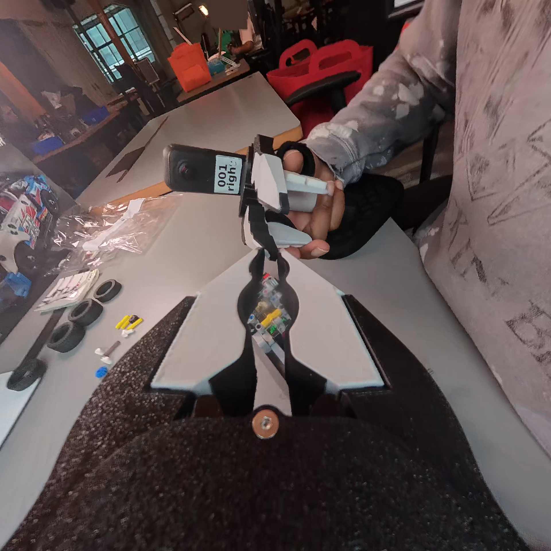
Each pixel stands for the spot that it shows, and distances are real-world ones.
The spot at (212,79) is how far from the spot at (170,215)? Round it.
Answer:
100 inches
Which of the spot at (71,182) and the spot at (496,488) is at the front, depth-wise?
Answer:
the spot at (496,488)
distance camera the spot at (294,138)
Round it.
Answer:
23 inches
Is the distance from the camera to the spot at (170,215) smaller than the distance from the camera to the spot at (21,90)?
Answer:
yes
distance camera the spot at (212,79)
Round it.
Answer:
90 inches
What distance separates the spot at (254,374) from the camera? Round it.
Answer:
9 inches
